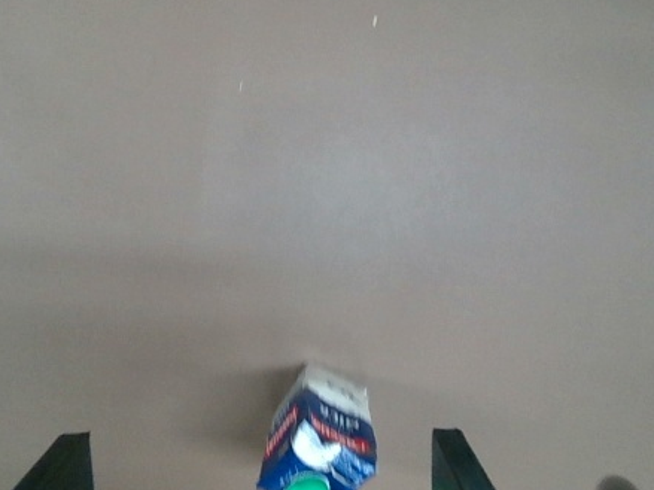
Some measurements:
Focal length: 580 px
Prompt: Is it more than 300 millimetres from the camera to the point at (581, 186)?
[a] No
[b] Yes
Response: b

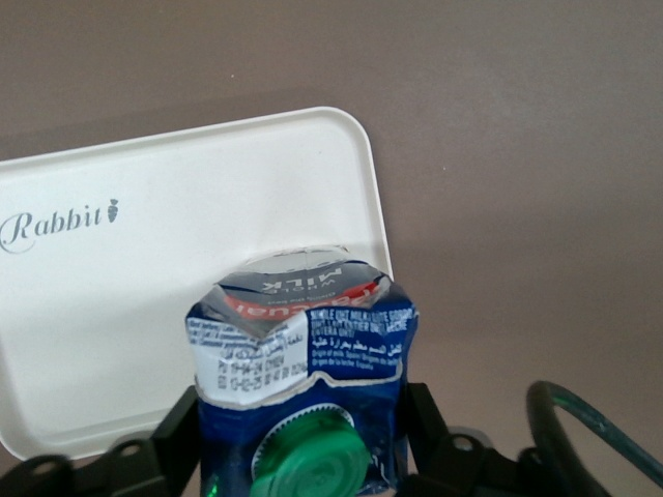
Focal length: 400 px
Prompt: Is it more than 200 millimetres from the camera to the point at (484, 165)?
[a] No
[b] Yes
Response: b

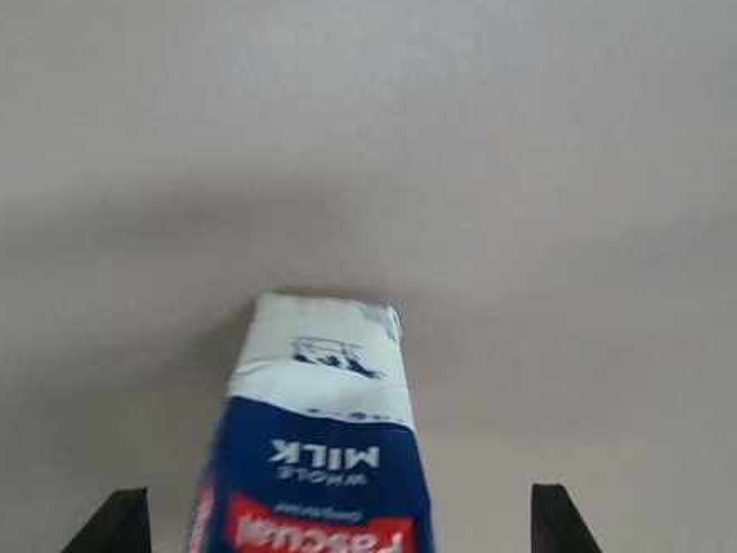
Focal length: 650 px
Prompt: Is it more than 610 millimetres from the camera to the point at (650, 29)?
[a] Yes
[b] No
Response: b

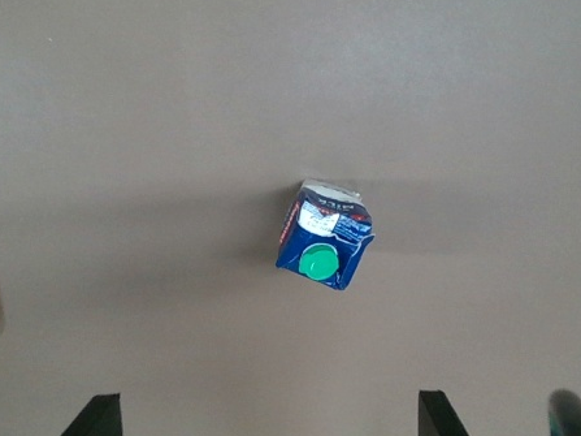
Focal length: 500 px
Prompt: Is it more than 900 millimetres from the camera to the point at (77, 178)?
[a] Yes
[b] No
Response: b

